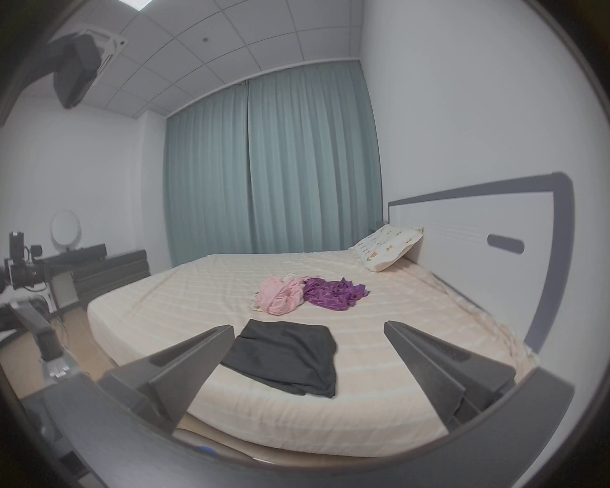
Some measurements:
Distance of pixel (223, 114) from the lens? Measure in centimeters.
I'd say 184.4cm.
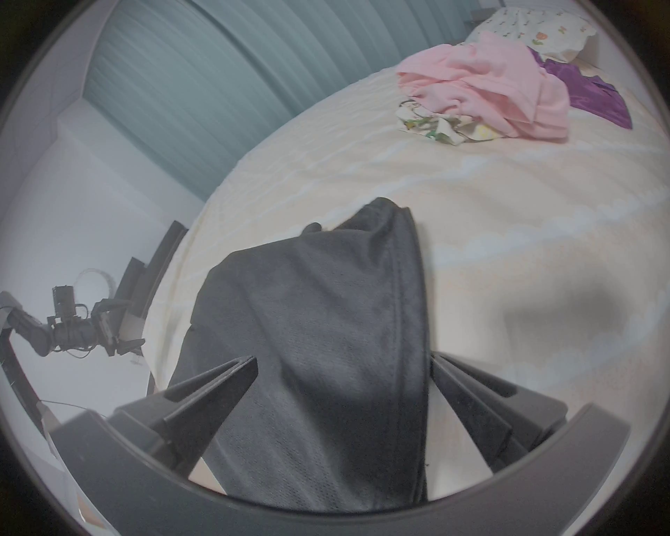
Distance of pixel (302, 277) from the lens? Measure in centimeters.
I'd say 13.1cm.
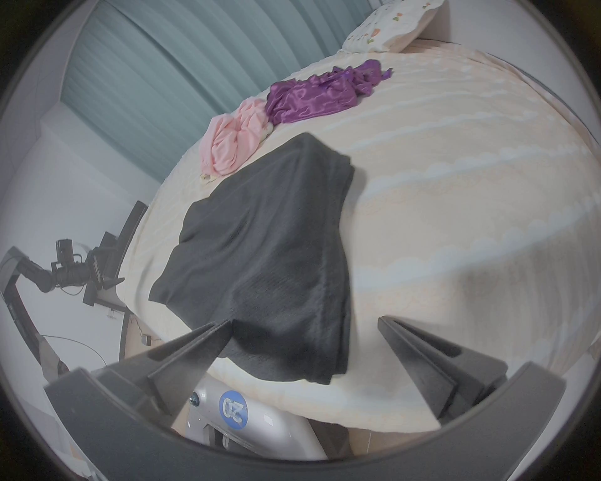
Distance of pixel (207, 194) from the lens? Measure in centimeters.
I'd say 32.7cm.
